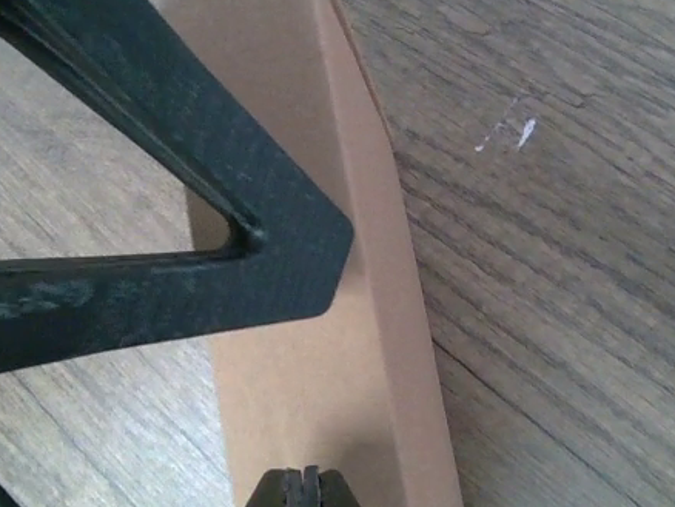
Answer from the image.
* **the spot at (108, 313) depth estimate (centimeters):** 6.7
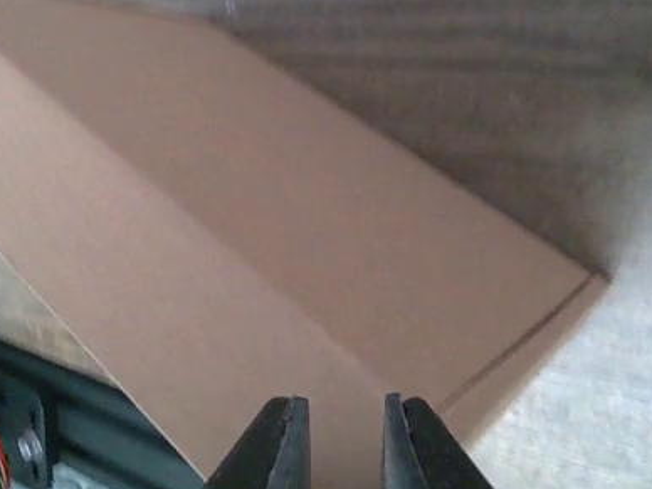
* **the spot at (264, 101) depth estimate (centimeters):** 23.2
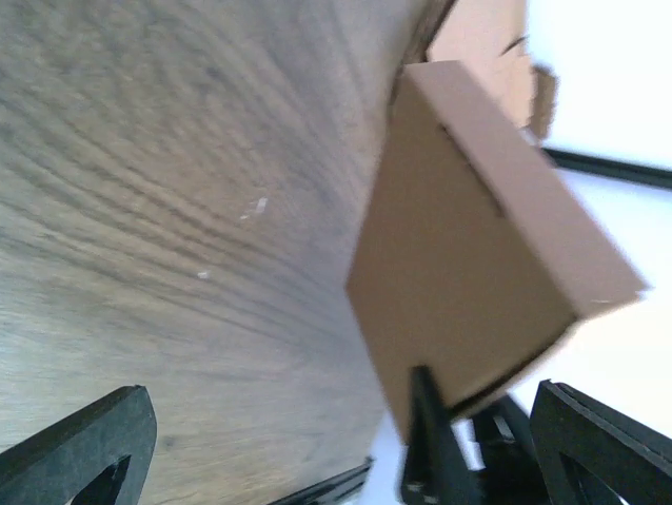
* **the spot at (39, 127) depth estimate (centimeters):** 16.0
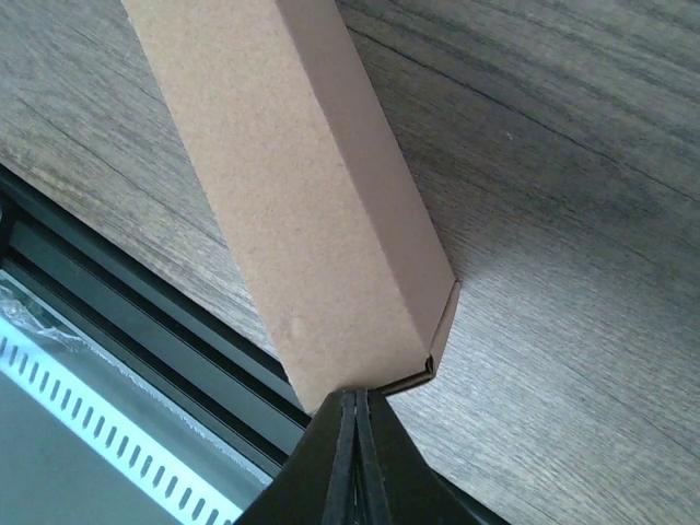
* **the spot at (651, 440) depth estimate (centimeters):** 19.4
